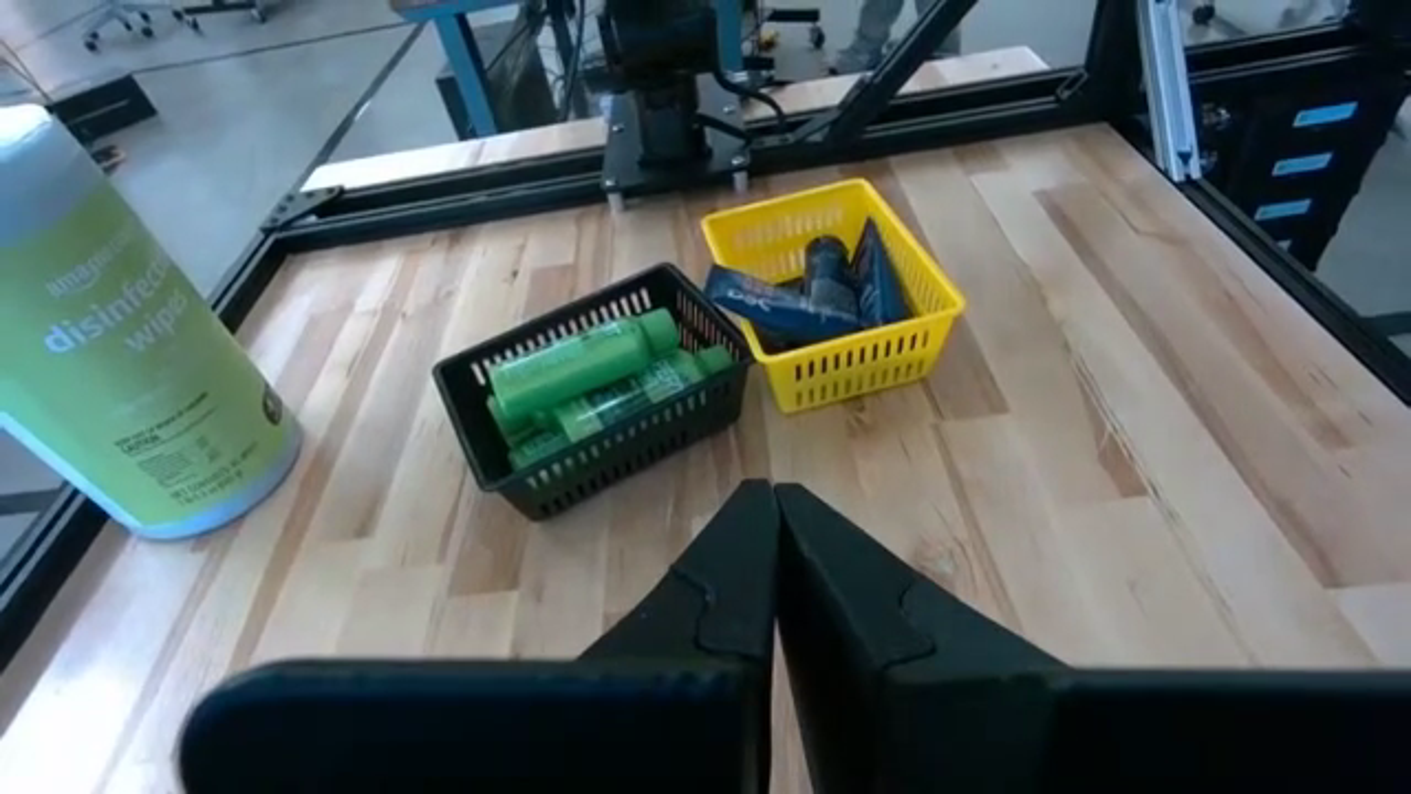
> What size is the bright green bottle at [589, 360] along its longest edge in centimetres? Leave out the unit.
9.7
